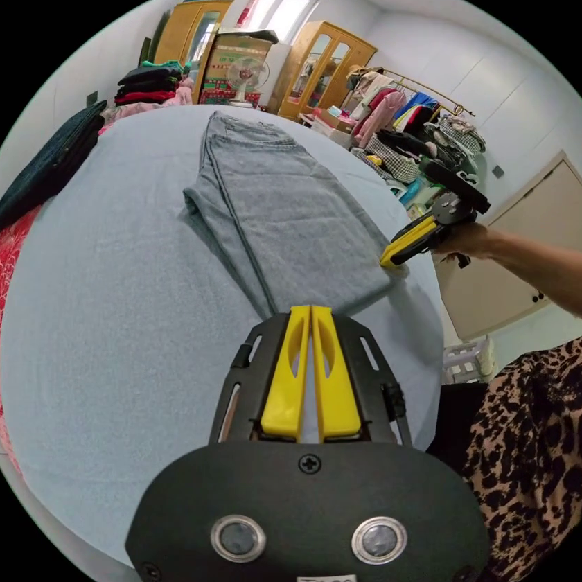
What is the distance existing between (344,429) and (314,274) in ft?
0.711

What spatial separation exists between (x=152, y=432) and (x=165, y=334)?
0.326 ft

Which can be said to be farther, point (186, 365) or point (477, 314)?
point (477, 314)

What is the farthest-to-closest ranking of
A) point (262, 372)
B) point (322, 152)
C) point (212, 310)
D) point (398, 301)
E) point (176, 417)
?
point (322, 152)
point (398, 301)
point (212, 310)
point (176, 417)
point (262, 372)

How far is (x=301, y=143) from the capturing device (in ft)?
1.685

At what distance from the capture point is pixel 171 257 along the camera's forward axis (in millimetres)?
220

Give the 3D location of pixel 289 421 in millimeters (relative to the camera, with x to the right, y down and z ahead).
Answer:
(-1, 45, 59)

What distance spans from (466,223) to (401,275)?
148 mm

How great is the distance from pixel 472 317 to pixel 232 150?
7.075 feet

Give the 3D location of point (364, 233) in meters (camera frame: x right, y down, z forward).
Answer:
(0.136, -0.111, 0.350)

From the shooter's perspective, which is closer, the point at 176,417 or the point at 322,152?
the point at 176,417

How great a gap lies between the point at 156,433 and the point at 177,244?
216mm

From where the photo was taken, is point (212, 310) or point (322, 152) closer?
point (212, 310)

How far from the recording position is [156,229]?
0.759 feet

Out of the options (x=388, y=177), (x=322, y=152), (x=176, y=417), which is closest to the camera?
(x=176, y=417)

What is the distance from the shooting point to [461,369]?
1132 mm

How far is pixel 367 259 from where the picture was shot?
1.034ft

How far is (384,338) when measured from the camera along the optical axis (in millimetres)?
258

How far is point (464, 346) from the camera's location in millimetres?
1080

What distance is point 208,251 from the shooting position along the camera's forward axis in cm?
23.7

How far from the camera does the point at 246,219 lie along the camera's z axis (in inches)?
10.25

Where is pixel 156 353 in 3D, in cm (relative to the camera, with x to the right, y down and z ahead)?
(-13.6, 5.8, 16.6)

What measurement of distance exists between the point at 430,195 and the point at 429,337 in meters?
1.669
